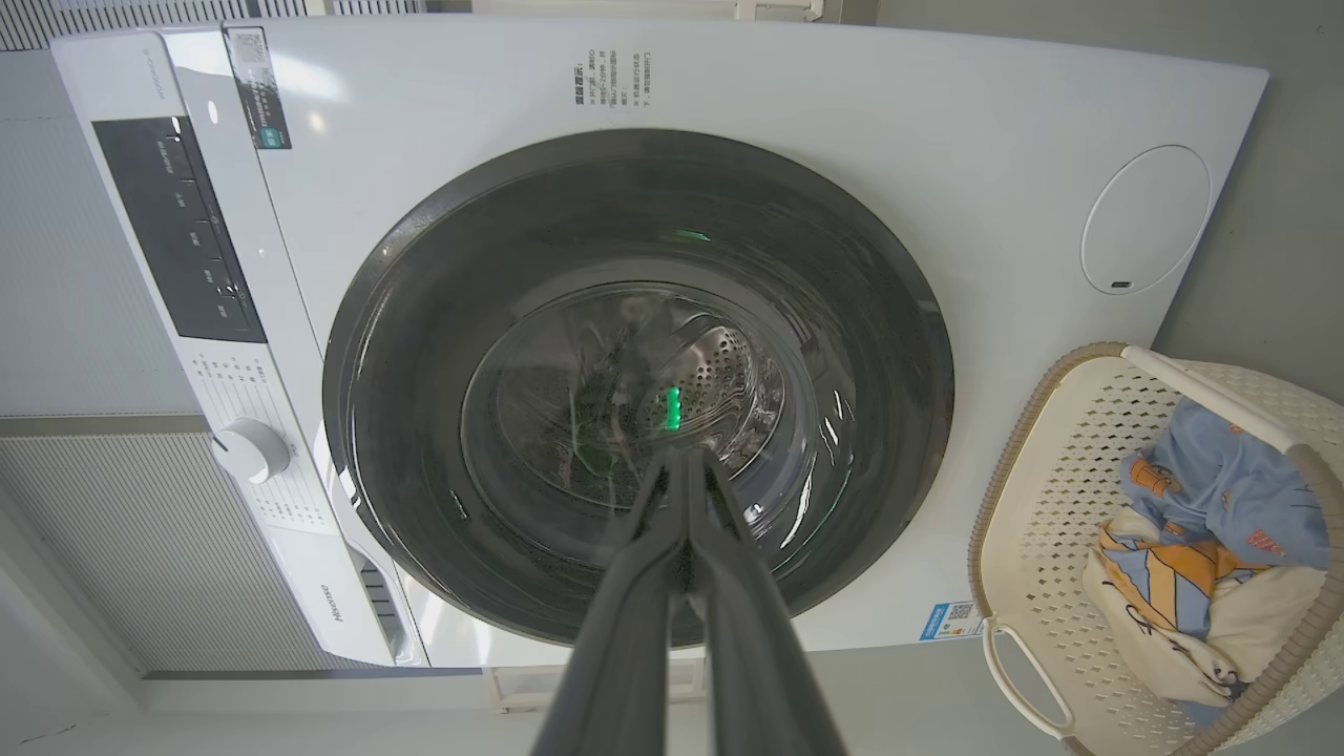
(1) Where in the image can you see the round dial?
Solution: (250, 450)
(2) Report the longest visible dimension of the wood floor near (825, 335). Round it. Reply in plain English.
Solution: I'd need a view that shows the wood floor, and this one doesn't.
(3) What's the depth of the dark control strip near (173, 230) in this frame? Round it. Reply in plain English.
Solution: By my estimate, the dark control strip near (173, 230) is 32 cm from the camera.
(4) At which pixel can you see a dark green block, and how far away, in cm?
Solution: The camera can't see the dark green block from here.
